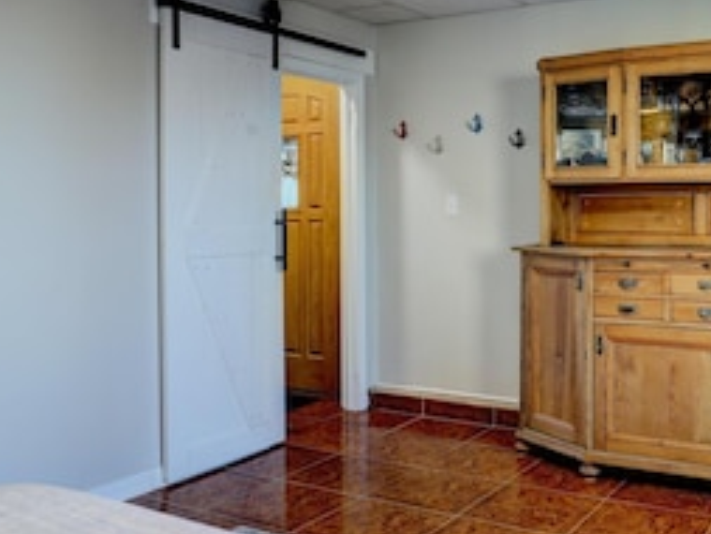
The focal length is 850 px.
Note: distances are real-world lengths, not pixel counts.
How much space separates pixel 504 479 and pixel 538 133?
187 centimetres

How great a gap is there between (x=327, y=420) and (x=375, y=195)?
1366mm

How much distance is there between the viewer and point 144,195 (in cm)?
379

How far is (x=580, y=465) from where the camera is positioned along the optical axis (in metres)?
3.79

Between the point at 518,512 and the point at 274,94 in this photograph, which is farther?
the point at 274,94

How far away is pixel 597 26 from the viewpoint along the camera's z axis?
4329 mm

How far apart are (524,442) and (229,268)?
1.68 meters

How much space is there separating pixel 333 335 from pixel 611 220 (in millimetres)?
2056

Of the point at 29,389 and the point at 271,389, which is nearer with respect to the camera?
the point at 29,389

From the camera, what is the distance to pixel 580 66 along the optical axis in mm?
3962

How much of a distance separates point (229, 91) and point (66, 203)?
103 cm

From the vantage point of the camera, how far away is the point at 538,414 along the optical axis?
4.10 metres

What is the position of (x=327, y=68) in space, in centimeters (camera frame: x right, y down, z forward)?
(-14, -110, 481)

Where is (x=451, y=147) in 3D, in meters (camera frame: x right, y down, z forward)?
(0.56, -0.68, 4.86)

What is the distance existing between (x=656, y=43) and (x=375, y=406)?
262cm

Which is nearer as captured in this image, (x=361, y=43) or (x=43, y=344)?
(x=43, y=344)

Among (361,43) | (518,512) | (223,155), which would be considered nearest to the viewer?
(518,512)

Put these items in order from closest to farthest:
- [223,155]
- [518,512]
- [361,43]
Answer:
[518,512] → [223,155] → [361,43]

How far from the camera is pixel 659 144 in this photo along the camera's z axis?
383 centimetres

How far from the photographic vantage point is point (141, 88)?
148 inches

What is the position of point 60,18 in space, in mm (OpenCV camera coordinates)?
(-1114, -954, 3444)

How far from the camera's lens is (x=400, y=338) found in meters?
5.12

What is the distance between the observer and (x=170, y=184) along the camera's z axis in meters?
3.85
